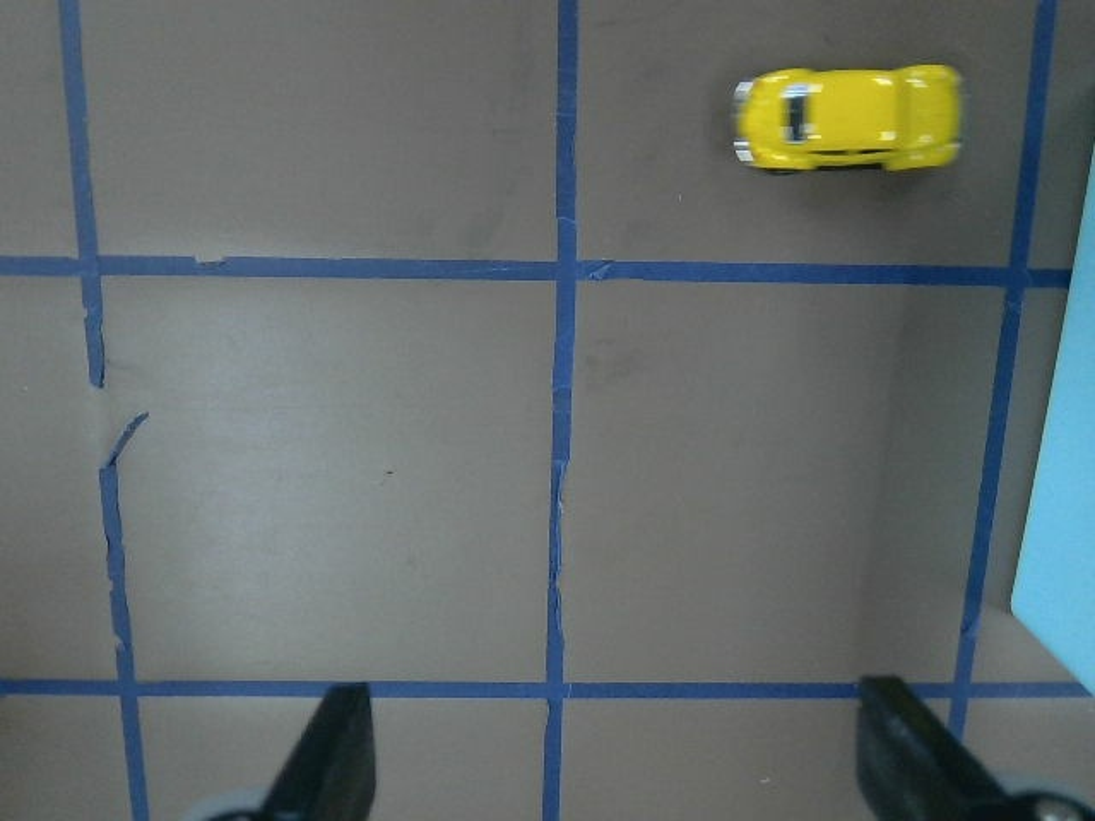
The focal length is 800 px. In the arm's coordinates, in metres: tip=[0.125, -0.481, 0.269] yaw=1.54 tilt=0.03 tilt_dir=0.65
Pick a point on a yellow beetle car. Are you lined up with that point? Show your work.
Yellow beetle car: at (804, 120)
Spot straight below the gripper: (565, 450)
Gap right in the image ≈ 0.115 m
Gap up in the image ≈ 0.162 m
Image right, in the arm's axes = (cos(yaw), sin(yaw)) = (cos(1.54), sin(1.54)) = (0.031, 1.000)
Image up, in the arm's axes = (-sin(yaw), cos(yaw)) = (-1.000, 0.031)
Move = gap right × image right + gap up × image up = 0.115 × (0.031, 1.000) + 0.162 × (-1.000, 0.031) = (-0.158, 0.120) m
Target = tip + move = (0.125, -0.481) + (-0.158, 0.120) = (-0.033, -0.361) m
Distance to move = √((-0.158)² + 0.120²) = 0.198 m
Lined up (within 0.02 m)? 0.198 ≥ 0.02, so no
